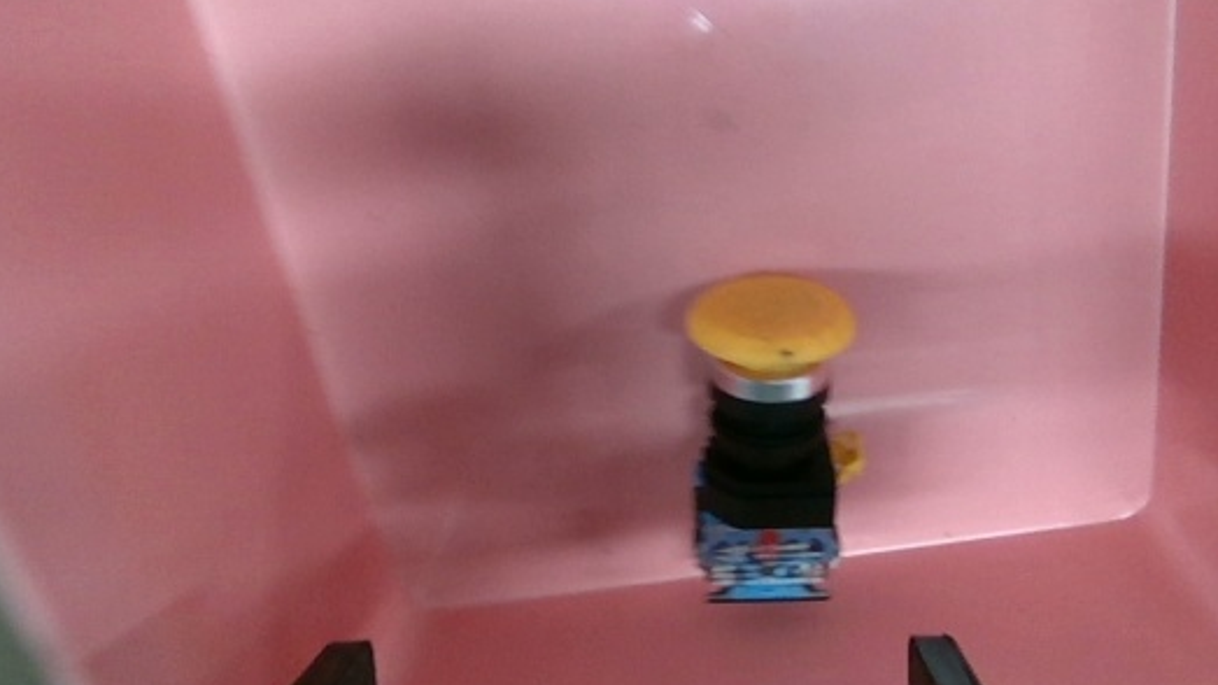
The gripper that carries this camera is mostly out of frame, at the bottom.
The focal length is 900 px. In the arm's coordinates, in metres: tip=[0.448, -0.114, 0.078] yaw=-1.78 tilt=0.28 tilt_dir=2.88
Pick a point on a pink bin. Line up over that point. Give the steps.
Pink bin: pixel (380, 89)
Where the gripper would land: (665, 417)
Gap right in the picture ~ -0.065 m
Gap up in the picture ~ 0.088 m
Picture right, in the arm's axes = (cos(yaw), sin(yaw)) = (cos(-1.78), sin(-1.78)) = (-0.208, -0.978)
Picture up, in the arm's axes = (-sin(yaw), cos(yaw)) = (0.978, -0.208)
Move = gap right * picture right + gap up * picture up = -0.065 * (-0.208, -0.978) + 0.088 * (0.978, -0.208) = (0.100, 0.045) m
New position = tip + move = (0.448, -0.114) + (0.100, 0.045) = (0.548, -0.069) m
Distance to move = sqrt(0.100**2 + 0.045**2) = 0.110 m
Already lined up (within 0.02 m)? 0.110 >= 0.02, so no
